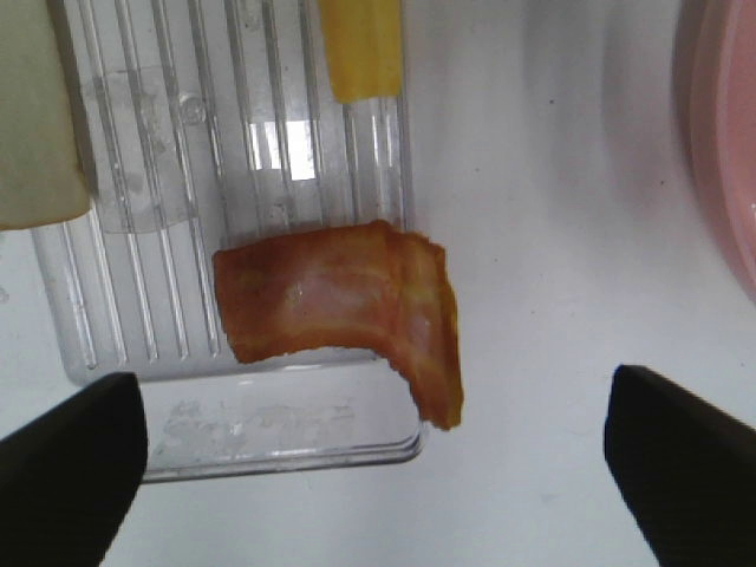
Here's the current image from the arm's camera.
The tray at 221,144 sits 11.1 cm from the gripper's fingertips.
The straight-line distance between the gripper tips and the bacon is 7.5 cm.
